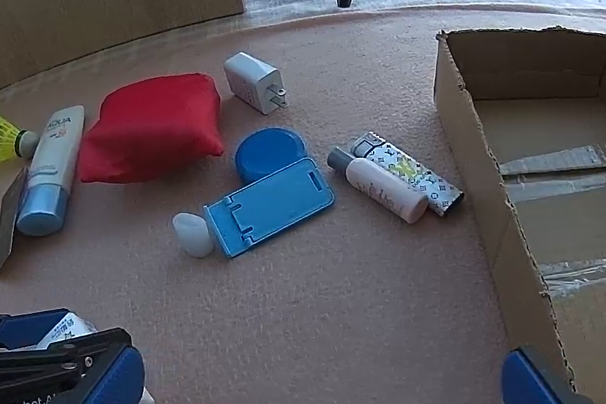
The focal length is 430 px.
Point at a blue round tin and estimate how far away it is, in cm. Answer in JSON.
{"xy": [269, 154], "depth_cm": 28.7}
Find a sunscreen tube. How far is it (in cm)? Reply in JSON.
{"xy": [50, 178], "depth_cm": 28.6}
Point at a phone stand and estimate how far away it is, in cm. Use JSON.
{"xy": [269, 212], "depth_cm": 26.5}
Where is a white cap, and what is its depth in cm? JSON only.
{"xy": [193, 233], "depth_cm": 24.6}
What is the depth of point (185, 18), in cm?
43.2
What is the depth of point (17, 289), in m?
0.263
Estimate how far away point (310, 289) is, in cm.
24.3
